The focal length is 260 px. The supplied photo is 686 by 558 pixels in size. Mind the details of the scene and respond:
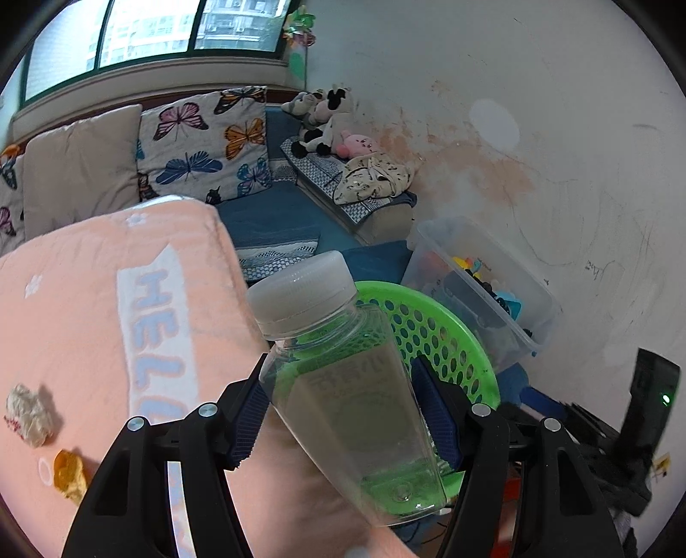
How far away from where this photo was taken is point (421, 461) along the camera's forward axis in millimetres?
94

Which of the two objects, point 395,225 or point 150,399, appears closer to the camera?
point 150,399

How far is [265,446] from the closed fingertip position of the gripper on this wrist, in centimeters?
12.4

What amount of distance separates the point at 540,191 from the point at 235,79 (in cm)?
180.8

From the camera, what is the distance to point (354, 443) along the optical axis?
0.294 ft

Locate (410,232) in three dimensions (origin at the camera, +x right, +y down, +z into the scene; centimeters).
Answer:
(27.5, -23.9, 101.6)

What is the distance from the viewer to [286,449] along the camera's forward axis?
0.188 meters

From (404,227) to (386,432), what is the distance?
0.974 m

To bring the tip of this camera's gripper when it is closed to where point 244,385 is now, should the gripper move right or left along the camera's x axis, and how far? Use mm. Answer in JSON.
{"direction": "left", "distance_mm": 36}

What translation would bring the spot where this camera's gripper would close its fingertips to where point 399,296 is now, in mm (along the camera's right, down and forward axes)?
(78, -29, 222)

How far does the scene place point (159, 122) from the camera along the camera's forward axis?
2.128 feet

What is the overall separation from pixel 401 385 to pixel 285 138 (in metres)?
1.303

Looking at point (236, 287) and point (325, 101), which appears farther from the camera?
point (325, 101)

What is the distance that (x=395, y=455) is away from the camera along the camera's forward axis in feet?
0.300

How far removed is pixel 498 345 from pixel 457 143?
0.669m

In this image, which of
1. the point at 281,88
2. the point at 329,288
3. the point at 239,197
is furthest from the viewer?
the point at 281,88

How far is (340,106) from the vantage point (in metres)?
0.939

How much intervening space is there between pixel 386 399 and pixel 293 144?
4.082ft

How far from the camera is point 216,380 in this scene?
0.214m

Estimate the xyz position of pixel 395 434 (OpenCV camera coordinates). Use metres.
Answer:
(0.021, 0.055, 0.091)

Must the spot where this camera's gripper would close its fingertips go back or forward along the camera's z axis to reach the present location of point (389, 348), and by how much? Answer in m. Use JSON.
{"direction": "back", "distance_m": 0.040}

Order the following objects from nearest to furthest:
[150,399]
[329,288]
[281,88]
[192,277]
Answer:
1. [329,288]
2. [150,399]
3. [192,277]
4. [281,88]

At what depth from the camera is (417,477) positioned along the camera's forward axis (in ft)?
0.313

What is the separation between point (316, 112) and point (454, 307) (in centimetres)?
100.6

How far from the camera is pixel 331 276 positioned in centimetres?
8.9

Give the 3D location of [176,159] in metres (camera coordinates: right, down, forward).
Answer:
(-0.617, -0.495, 0.757)

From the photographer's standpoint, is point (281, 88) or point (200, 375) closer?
point (200, 375)
